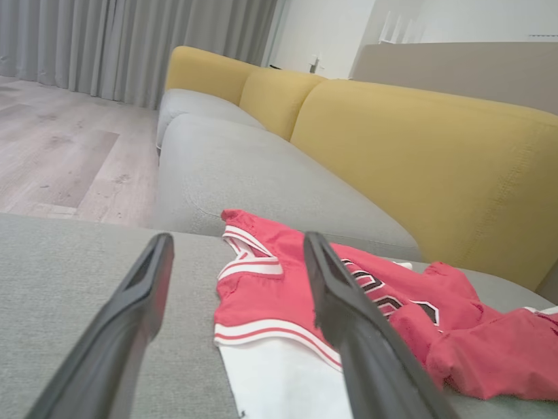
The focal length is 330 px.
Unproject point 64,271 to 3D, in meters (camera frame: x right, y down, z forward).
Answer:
(-0.185, 0.053, 0.264)

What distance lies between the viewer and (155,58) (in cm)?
320.6

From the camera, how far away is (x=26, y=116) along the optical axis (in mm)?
1876

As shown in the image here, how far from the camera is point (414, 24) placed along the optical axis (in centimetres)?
183.8

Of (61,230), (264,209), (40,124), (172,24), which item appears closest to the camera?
(61,230)

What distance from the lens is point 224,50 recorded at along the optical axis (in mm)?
3390

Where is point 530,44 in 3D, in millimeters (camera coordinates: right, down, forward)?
(739, -486, 1050)

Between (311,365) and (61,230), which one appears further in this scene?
(61,230)

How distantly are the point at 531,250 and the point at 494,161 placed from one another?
231mm

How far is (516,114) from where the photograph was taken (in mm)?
762

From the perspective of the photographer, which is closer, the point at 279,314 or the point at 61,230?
the point at 279,314

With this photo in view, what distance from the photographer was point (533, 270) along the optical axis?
32.99 inches

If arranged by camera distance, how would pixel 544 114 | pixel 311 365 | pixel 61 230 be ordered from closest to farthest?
1. pixel 311 365
2. pixel 61 230
3. pixel 544 114

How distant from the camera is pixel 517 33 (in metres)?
1.303

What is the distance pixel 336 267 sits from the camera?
0.091 meters

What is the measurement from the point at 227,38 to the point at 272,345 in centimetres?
365.6

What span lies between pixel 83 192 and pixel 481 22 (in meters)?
1.759

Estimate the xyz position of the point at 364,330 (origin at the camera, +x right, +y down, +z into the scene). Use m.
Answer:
(0.018, 0.026, 0.074)

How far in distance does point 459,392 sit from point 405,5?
6.748ft

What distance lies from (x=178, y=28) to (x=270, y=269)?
11.552ft

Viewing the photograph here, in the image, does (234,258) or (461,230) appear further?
(461,230)

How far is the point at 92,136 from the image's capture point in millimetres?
1896
